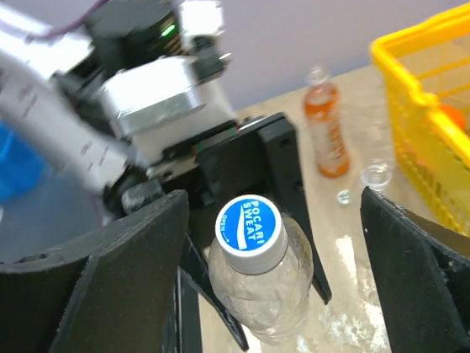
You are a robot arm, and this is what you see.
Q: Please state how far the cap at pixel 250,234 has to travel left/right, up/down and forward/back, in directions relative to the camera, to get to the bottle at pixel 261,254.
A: 0.2 inches to the right, 0.3 inches down, 0.1 inches back.
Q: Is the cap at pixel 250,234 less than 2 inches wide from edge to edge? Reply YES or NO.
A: YES.
